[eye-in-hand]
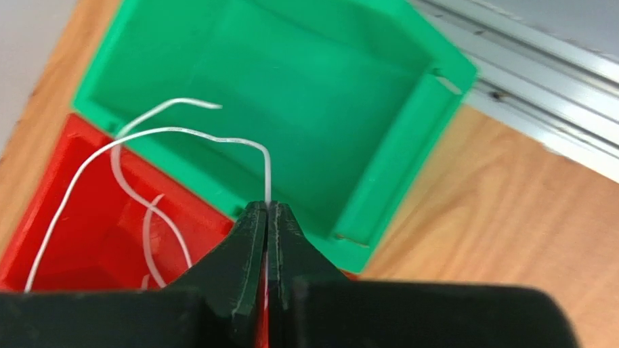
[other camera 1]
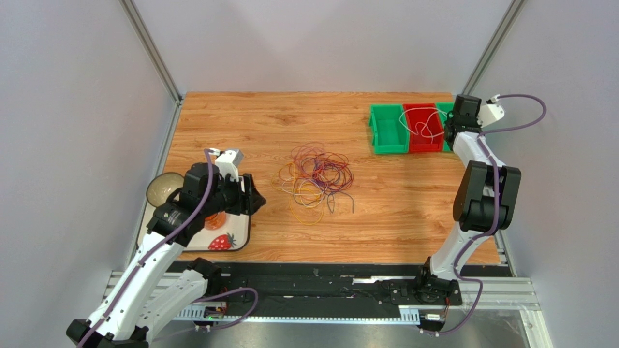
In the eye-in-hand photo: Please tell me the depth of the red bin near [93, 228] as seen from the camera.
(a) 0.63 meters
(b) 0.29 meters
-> (b) 0.29 meters
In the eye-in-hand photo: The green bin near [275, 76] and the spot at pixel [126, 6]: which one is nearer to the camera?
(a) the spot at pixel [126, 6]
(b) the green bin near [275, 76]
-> (a) the spot at pixel [126, 6]
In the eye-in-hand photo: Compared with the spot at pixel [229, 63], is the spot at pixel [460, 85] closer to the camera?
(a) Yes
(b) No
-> (a) Yes
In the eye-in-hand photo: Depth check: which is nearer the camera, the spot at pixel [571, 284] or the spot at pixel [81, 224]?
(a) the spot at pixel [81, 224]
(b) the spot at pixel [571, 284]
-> (b) the spot at pixel [571, 284]
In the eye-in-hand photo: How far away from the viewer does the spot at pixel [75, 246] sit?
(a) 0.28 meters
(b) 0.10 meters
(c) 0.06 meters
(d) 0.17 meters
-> (a) 0.28 meters
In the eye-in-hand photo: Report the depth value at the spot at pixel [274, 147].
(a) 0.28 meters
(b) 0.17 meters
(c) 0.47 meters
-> (a) 0.28 meters
